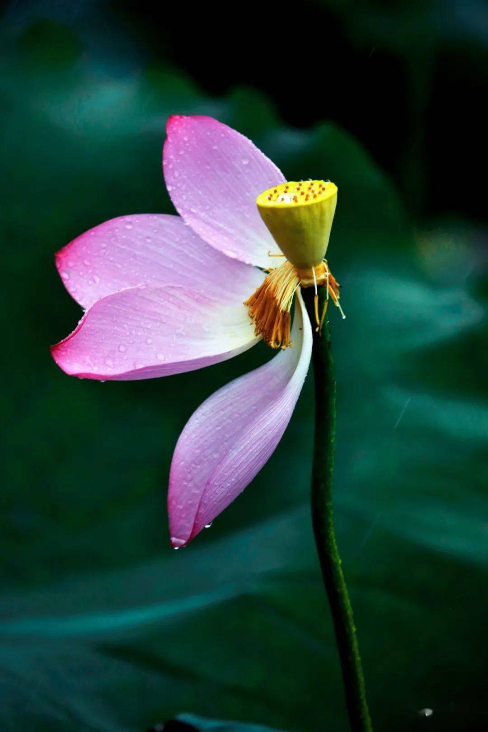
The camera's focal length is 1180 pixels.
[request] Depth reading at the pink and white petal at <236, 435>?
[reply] About 18.4 inches.
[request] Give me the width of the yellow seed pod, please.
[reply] About 1.3 inches.
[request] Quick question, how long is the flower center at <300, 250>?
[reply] About 2.6 inches.
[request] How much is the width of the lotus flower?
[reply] About 4.3 inches.
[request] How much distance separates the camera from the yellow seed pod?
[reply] About 17.4 inches.
